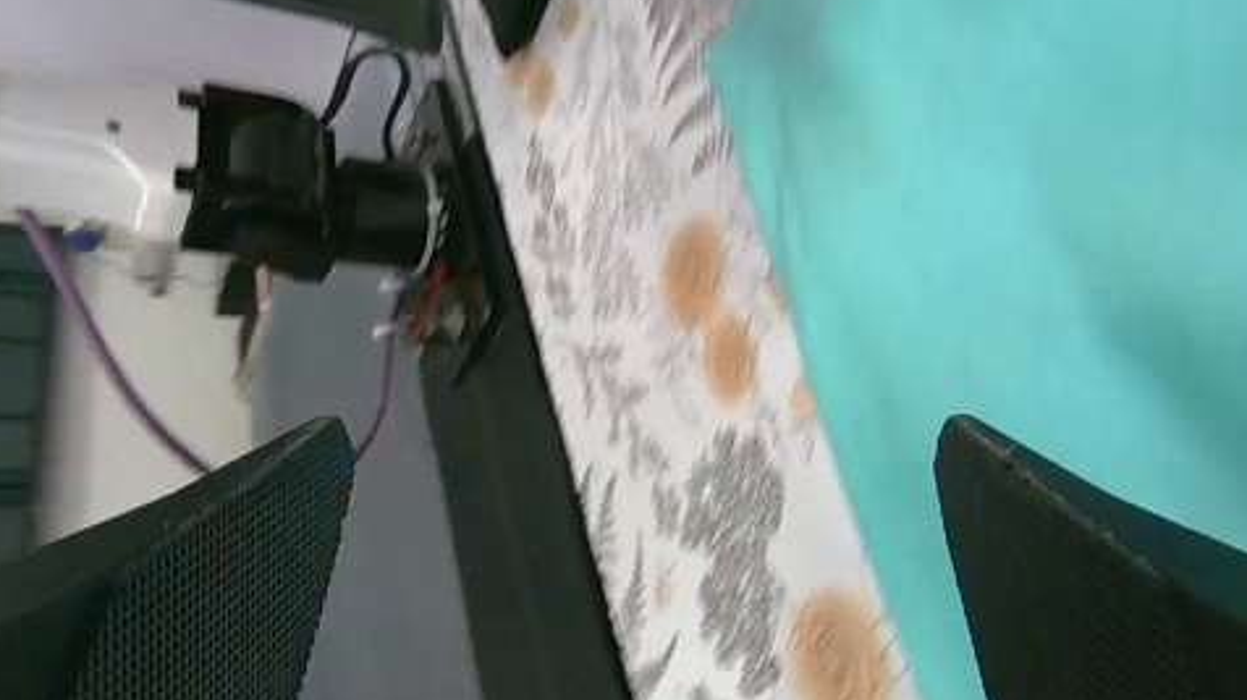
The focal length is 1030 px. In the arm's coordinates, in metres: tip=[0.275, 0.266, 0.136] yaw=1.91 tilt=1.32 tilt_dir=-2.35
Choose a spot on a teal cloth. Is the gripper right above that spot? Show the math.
Teal cloth: at (1106, 82)
Going straight down, the gripper lands at: (1165, 456)
Gap right in the picture: about -0.006 m
Gap up in the picture: about 0.084 m
Picture right, in the arm's axes = (cos(yaw), sin(yaw)) = (cos(1.91), sin(1.91)) = (-0.333, 0.943)
Picture up, in the arm's axes = (-sin(yaw), cos(yaw)) = (-0.943, -0.333)
Move = gap right * picture right + gap up * picture up = -0.006 * (-0.333, 0.943) + 0.084 * (-0.943, -0.333) = (-0.077, -0.034) m
New position = tip + move = (0.275, 0.266) + (-0.077, -0.034) = (0.198, 0.232) m
Distance to move = sqrt((-0.077)^2 + (-0.034)^2) = 0.084 m
Lined up (within 0.02 m)? 0.084 >= 0.02, so no
